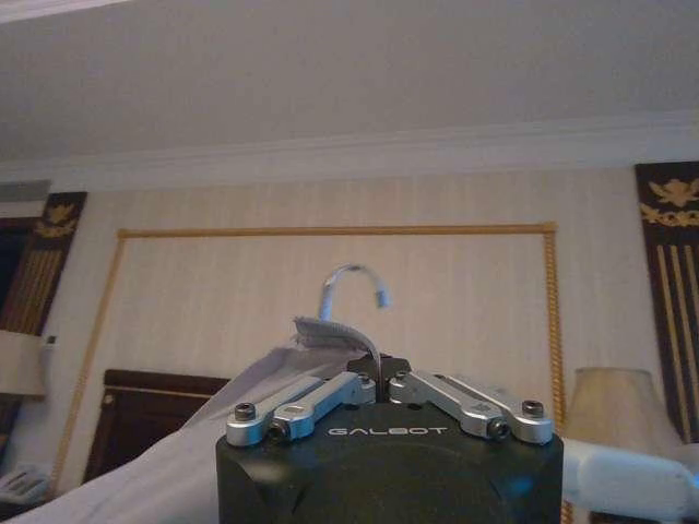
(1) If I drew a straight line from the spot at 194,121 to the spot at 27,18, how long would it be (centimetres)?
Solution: 79.0 centimetres
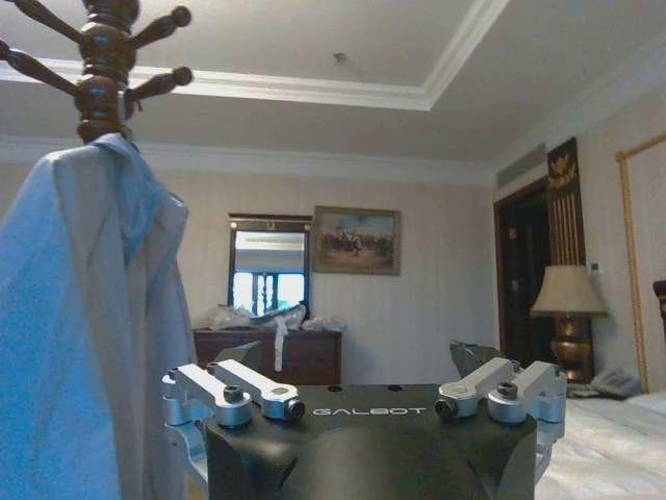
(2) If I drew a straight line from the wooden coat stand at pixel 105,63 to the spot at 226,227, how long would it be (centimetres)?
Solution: 311.5 centimetres
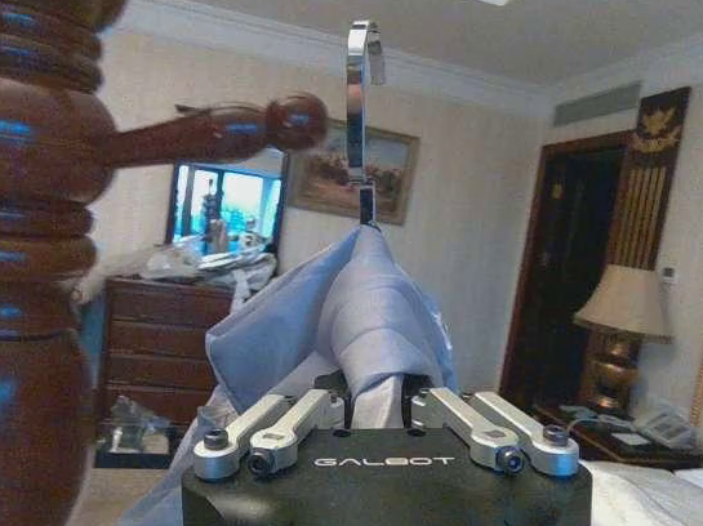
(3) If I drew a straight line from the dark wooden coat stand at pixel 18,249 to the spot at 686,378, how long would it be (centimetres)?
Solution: 286.0 centimetres
